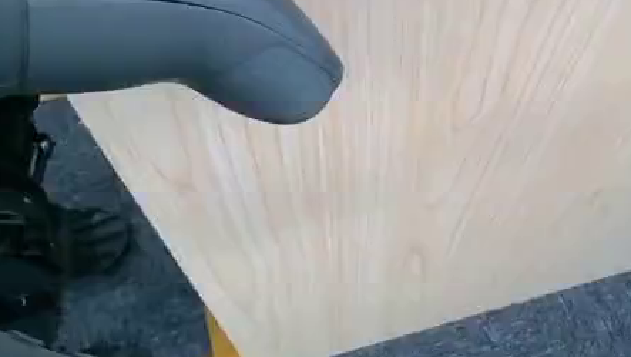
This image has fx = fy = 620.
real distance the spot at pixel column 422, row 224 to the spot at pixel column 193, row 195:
18.4 centimetres
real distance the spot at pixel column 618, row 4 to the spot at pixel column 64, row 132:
79.0 centimetres
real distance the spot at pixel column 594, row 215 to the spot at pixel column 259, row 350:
34.8 centimetres
